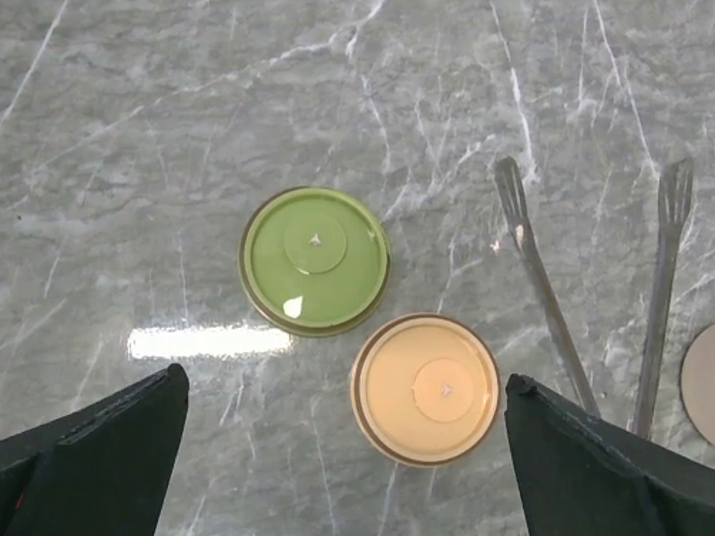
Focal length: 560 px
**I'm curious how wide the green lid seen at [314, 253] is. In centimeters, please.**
10.9

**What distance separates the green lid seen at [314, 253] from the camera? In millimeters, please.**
414

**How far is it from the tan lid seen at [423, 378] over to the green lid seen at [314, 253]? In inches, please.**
4.9

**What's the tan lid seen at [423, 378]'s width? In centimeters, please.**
11.0

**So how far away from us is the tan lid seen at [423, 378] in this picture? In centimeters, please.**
41.5

